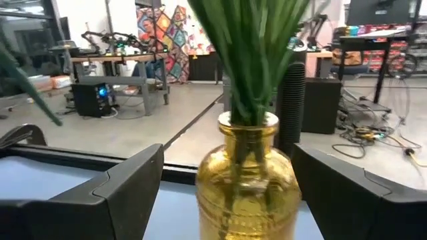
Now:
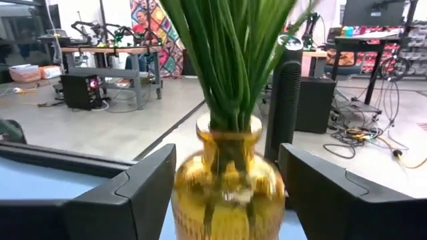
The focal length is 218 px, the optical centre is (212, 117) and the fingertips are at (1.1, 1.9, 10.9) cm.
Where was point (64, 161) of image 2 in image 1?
[82, 160]
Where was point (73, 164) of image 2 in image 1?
[91, 162]
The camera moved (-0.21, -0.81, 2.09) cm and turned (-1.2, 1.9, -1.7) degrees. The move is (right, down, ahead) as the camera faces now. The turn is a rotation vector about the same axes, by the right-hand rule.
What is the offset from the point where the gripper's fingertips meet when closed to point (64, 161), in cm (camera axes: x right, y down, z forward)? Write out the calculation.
Same point in image 1: (82, 160)
Lens distortion: small
Corrected for the turn = (82, 160) rotated by (1.2, -1.9, 1.7) degrees = (71, 152)
Shift in y = 152 - 161 = -9 px, too small to triangulate
Estimated depth ≈ 27.7 cm
Right of the camera ≈ -19.0 cm
Down from the camera ≈ 5.7 cm
Offset = (right, down, depth) - fingertips = (-19.0, 5.7, 27.7) - (1.1, 1.9, 10.9) = (-20.1, 3.8, 16.8) cm
Between the fingers? no
